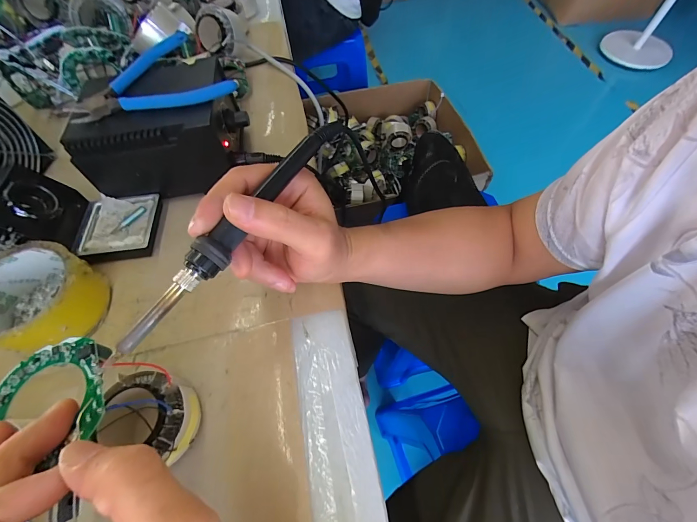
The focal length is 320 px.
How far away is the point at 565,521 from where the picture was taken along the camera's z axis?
32.5 centimetres

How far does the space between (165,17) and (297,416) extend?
490 millimetres

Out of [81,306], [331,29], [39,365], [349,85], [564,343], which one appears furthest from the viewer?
[349,85]

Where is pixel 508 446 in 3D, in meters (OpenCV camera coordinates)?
(0.187, 0.218, 0.373)

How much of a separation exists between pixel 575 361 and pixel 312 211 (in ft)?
0.971

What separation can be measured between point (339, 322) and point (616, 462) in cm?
26.7

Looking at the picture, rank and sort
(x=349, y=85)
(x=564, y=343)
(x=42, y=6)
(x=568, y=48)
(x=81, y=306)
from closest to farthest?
1. (x=81, y=306)
2. (x=564, y=343)
3. (x=42, y=6)
4. (x=349, y=85)
5. (x=568, y=48)

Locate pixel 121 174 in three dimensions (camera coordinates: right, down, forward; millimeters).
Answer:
(-223, -85, 313)

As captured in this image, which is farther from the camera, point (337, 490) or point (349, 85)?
point (349, 85)

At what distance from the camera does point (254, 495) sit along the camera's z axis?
0.721 feet

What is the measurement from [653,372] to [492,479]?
210 mm

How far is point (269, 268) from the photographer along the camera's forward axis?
0.225 m

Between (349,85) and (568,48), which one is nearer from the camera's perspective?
(349,85)

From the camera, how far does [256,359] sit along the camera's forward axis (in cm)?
26.6

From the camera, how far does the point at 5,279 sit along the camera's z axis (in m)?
0.274

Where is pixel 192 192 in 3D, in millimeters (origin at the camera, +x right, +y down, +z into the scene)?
(-171, -76, 349)

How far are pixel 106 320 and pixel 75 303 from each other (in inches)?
1.25

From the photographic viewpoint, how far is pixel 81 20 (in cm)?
39.4

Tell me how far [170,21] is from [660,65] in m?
2.431

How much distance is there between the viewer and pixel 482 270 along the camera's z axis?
35.0 cm

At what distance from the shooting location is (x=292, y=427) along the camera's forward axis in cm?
24.1

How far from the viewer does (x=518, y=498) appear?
34.5 cm

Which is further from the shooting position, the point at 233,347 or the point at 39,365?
the point at 233,347
